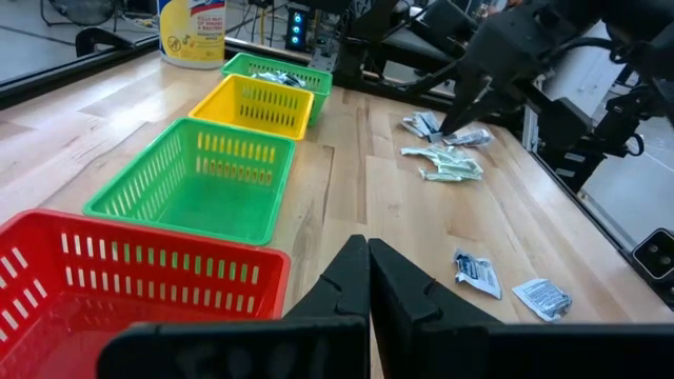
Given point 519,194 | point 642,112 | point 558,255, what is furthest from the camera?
point 642,112

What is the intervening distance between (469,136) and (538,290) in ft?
1.254

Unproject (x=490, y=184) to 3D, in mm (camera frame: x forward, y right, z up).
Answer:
(546, 241, 13)

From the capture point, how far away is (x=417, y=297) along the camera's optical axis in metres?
0.068

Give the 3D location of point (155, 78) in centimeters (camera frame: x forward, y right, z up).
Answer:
(58.7, -32.1, 19.9)

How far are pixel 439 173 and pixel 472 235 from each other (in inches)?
5.31

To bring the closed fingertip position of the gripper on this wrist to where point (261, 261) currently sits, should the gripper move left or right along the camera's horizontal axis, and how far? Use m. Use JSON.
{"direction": "left", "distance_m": 0.061}

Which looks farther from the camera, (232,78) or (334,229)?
(232,78)

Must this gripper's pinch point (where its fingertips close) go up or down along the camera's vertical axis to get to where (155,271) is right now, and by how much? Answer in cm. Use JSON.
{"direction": "down", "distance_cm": 3.4}

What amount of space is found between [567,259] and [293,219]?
0.347m

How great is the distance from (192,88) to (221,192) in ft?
1.016

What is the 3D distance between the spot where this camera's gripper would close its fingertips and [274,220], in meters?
0.164

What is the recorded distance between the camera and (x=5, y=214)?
0.300 m

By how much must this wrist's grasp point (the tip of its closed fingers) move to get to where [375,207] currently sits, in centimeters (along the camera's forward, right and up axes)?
(31.8, 3.4, 0.0)

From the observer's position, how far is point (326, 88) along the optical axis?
0.583 meters

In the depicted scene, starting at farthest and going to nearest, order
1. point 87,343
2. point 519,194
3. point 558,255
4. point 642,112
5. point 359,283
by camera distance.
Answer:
point 642,112 > point 519,194 > point 558,255 > point 87,343 > point 359,283

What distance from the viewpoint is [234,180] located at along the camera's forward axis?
0.388 meters

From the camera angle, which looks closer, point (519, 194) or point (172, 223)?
point (172, 223)

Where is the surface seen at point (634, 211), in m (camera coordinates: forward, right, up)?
(2.028, 1.773, -0.110)

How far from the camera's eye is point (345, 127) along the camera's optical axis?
1.940 feet

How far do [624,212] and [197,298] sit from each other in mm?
2500

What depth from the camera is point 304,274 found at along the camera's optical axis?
1.038ft

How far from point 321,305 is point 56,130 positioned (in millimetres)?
500

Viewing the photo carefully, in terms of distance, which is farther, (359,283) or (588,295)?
(588,295)

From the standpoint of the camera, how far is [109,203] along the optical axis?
0.804ft

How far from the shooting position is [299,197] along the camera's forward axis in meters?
0.409

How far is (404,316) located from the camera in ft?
0.216
